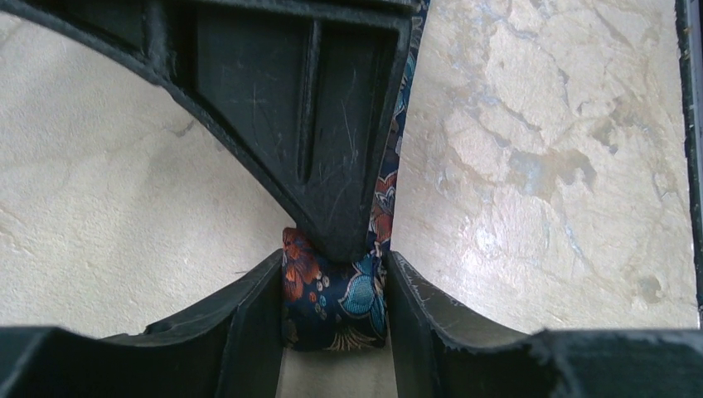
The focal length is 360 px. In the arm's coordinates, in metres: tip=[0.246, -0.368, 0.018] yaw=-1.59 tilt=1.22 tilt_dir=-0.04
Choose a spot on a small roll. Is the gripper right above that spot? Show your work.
Small roll: at (332, 320)
Spot straight below the gripper: (338, 259)
Gap right in the image ≈ -0.003 m
Gap up in the image ≈ -0.025 m
Image right, in the arm's axes = (cos(yaw), sin(yaw)) = (cos(-1.59), sin(-1.59)) = (-0.019, -1.000)
Image up, in the arm's axes = (-sin(yaw), cos(yaw)) = (1.000, -0.019)
Move = gap right · image right + gap up · image up = -0.003 · (-0.019, -1.000) + (-0.025) · (1.000, -0.019) = (-0.025, 0.003) m
New position = tip + move = (0.246, -0.368) + (-0.025, 0.003) = (0.221, -0.365) m
Length of the move = √((-0.025)² + 0.003²) = 0.025 m
Lined up (within 0.02 m)? 0.025 ≥ 0.02, so no
